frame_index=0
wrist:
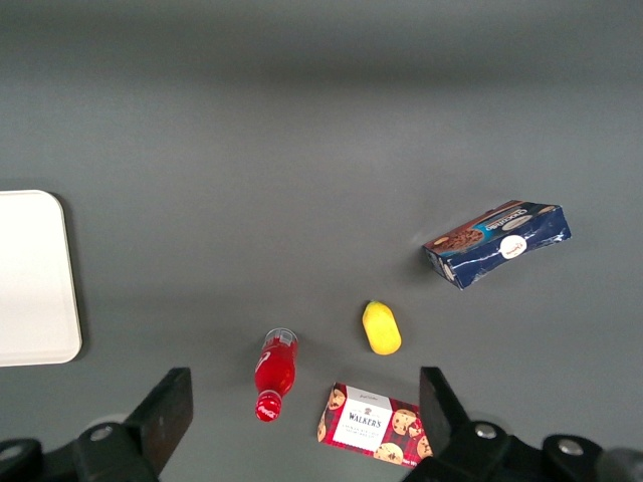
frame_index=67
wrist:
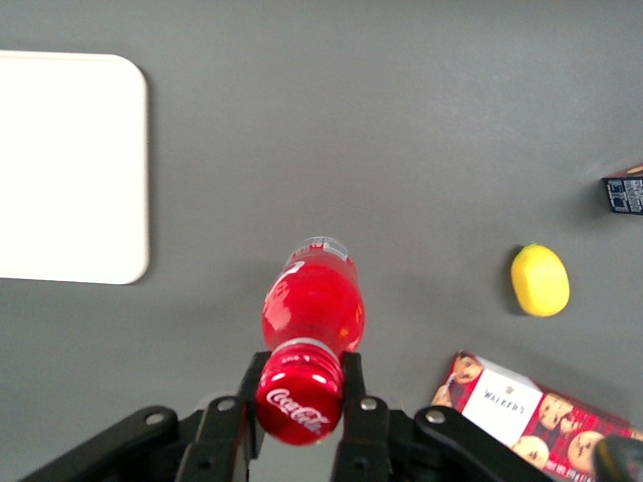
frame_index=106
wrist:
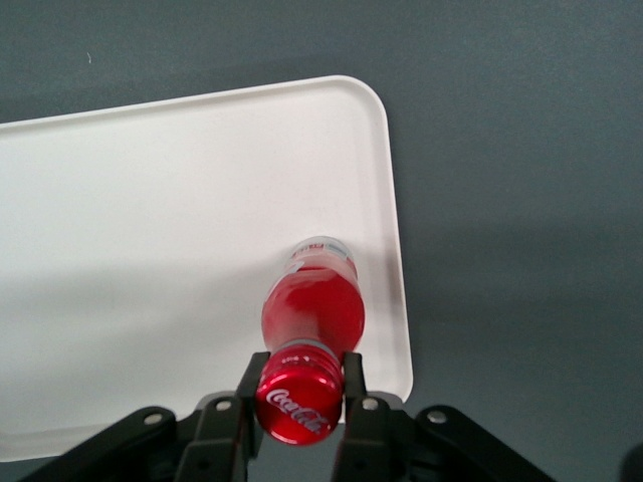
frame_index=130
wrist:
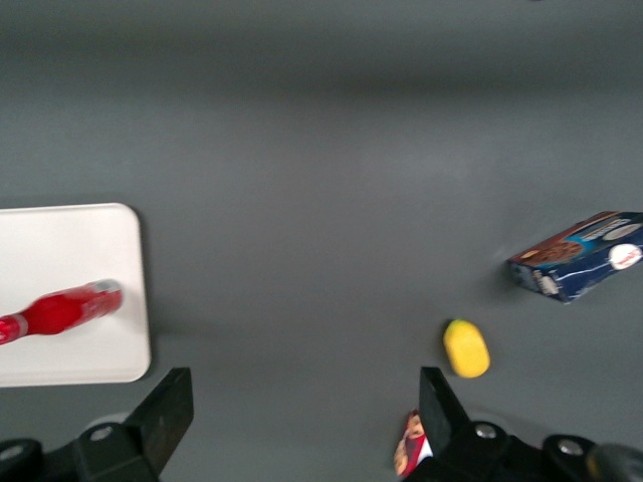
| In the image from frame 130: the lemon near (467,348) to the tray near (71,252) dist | 23.3 inches. |
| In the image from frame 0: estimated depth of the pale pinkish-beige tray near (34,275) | 23.0 inches. |
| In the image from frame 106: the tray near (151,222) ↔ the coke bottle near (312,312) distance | 7.4 inches. |
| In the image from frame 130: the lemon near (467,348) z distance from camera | 20.7 inches. |
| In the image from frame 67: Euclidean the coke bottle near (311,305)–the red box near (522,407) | 15.8 inches. |
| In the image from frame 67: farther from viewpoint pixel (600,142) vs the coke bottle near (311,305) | Pixel (600,142). |
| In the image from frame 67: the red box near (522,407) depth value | 17.7 inches. |
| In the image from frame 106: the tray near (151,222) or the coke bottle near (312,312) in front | The coke bottle. |
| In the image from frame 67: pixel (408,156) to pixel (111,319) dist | 16.6 inches. |
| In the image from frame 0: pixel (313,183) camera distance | 22.9 inches. |
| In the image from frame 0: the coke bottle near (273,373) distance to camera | 18.9 inches. |
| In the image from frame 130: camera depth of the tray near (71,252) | 22.7 inches. |
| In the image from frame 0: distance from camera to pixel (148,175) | 22.5 inches. |
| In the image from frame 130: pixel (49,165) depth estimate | 22.5 inches. |
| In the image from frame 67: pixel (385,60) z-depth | 17.4 inches. |
